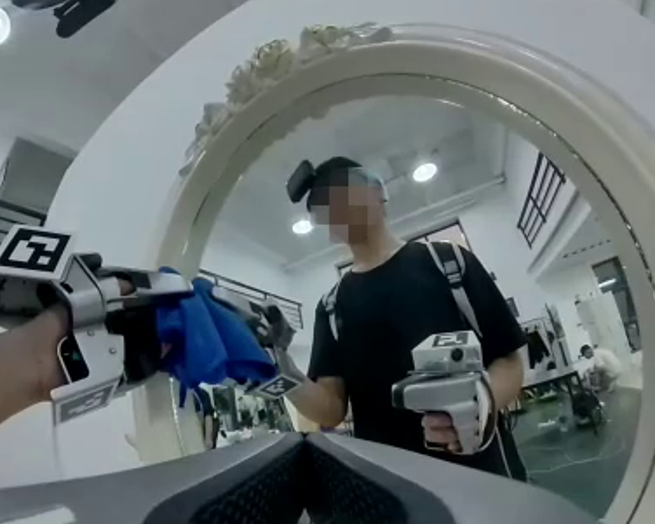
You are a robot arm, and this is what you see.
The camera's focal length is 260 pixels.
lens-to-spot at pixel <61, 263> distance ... 15.4 centimeters
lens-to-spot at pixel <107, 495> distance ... 3.7 centimeters
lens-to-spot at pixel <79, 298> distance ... 14.8 centimeters
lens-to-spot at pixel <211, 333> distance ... 23.3 centimeters
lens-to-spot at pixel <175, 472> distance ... 5.5 centimeters
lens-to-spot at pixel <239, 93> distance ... 30.0 centimeters
